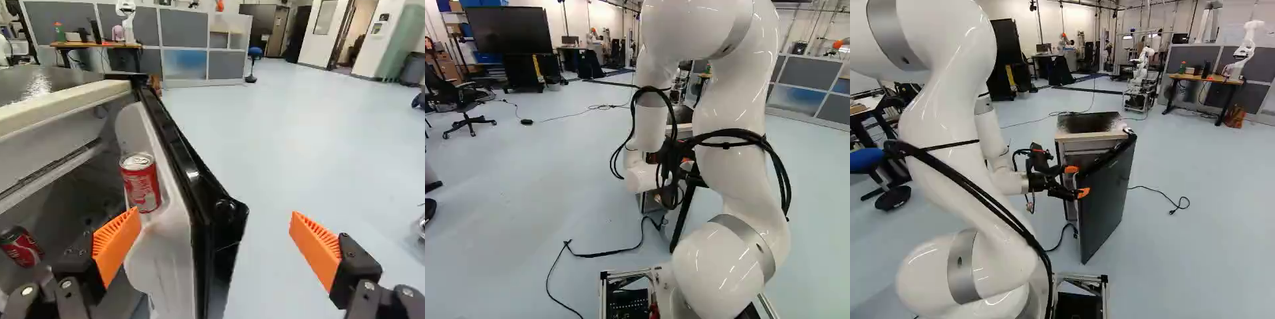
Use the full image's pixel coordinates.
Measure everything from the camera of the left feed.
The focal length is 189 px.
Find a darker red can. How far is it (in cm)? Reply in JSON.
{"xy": [21, 247], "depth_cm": 44.0}
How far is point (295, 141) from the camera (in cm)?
209.9
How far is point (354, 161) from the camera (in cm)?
183.7
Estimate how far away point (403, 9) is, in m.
4.354
